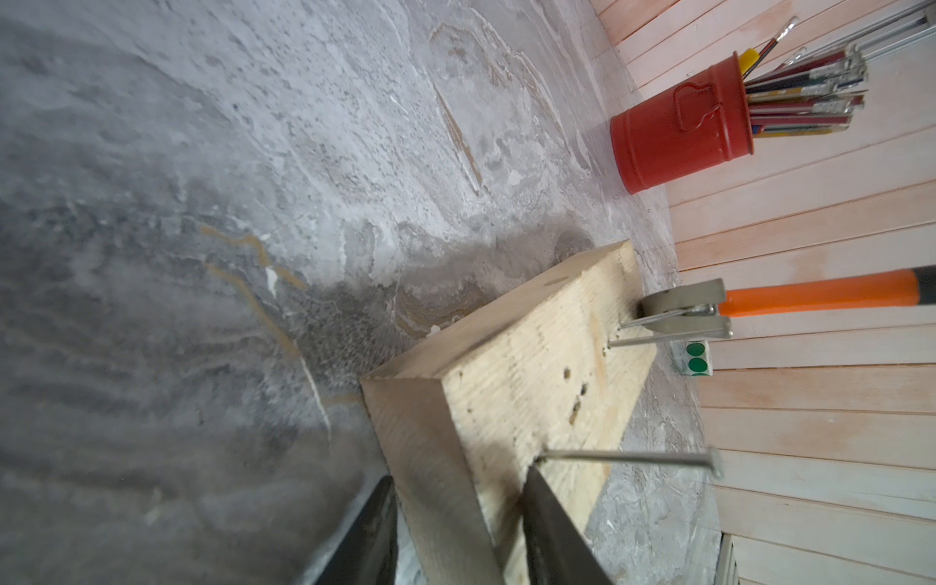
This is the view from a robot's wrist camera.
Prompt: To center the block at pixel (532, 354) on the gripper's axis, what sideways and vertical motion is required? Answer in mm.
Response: right by 24 mm, then up by 23 mm

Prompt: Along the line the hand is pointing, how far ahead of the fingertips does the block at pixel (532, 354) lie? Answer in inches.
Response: around 1.1 in

